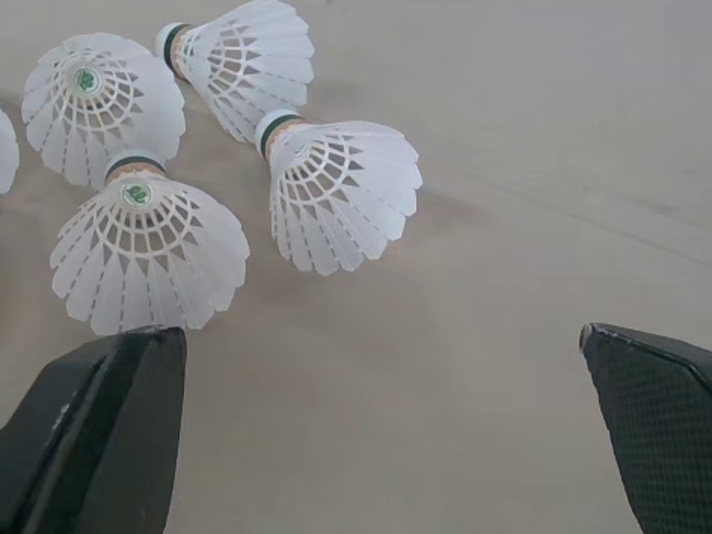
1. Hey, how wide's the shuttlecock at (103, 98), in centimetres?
About 6.4 centimetres.
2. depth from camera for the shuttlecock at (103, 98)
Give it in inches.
About 9.6 inches.
